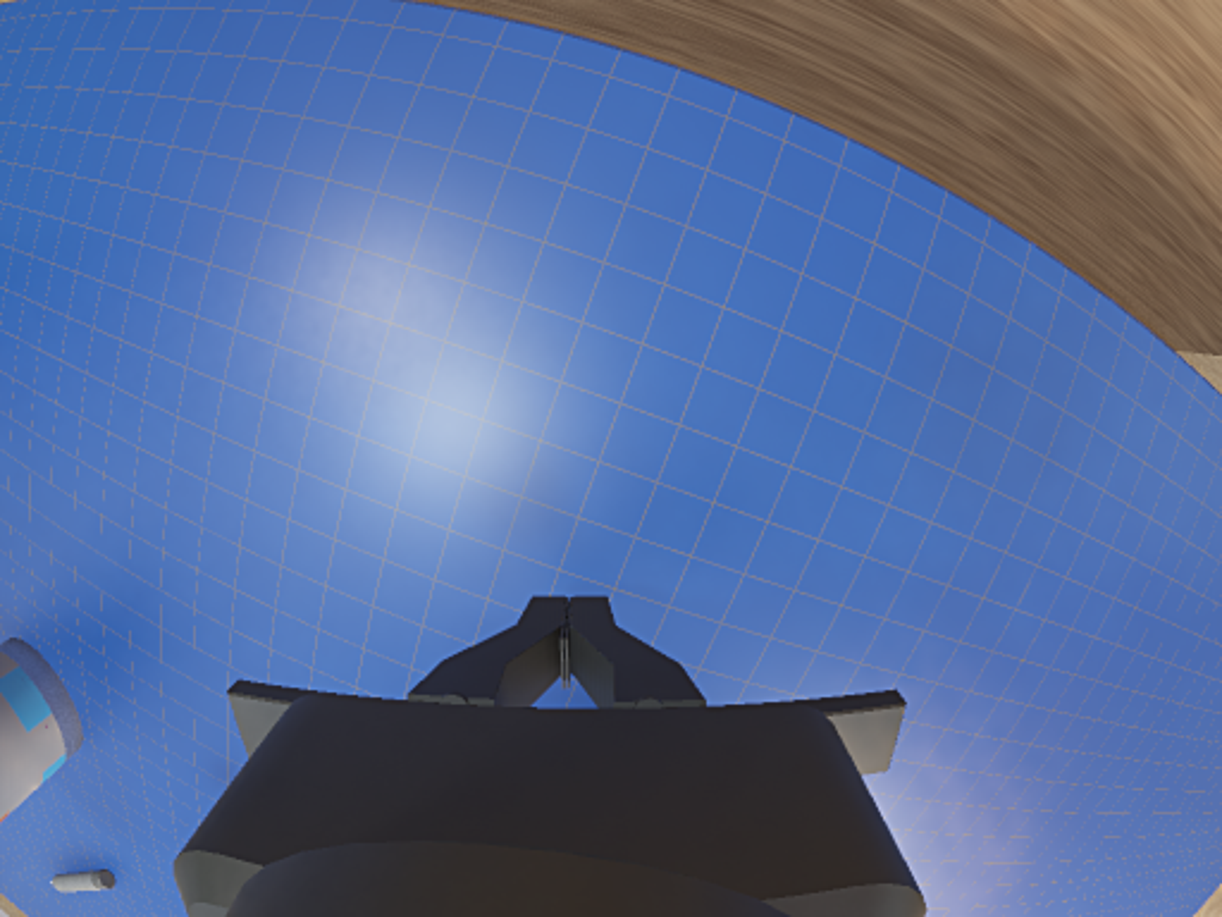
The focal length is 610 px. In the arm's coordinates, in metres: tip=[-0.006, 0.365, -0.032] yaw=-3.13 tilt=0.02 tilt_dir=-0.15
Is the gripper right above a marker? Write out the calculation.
Marker: pixel (84, 879)
Where the gripper would land: (574, 593)
Offset right in the image ≈ -0.323 m
Offset up in the image ≈ -0.231 m
Image right, in the arm's axes = (cos(yaw), sin(yaw)) = (cos(-3.13), sin(-3.13)) = (-1.000, -0.012)
Image up, in the arm's axes = (-sin(yaw), cos(yaw)) = (0.012, -1.000)
Move = offset right · image right + offset up · image up = -0.323 · (-1.000, -0.012) + (-0.231) · (0.012, -1.000) = (0.320, 0.235) m
Goal = tip + move = (-0.006, 0.365) + (0.320, 0.235) = (0.314, 0.600) m
Length of the move = √(0.320² + 0.235²) = 0.397 m
Lined up (within 0.02 m)? 0.397 ≥ 0.02, so no
